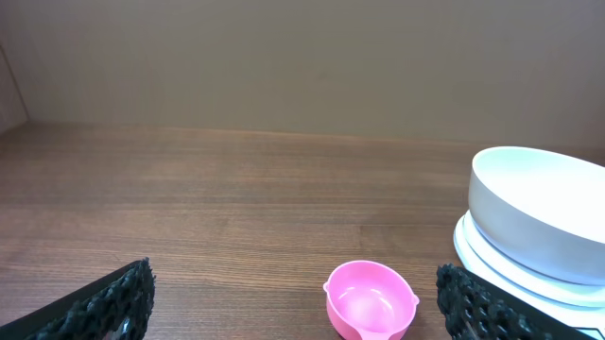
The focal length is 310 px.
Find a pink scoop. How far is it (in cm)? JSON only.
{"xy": [372, 301], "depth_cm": 27.9}
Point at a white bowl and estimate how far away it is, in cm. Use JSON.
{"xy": [536, 190], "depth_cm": 36.3}
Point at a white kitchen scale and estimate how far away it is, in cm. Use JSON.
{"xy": [577, 308], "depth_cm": 26.4}
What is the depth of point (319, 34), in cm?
52.7
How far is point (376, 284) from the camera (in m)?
0.28
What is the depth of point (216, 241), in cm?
34.1
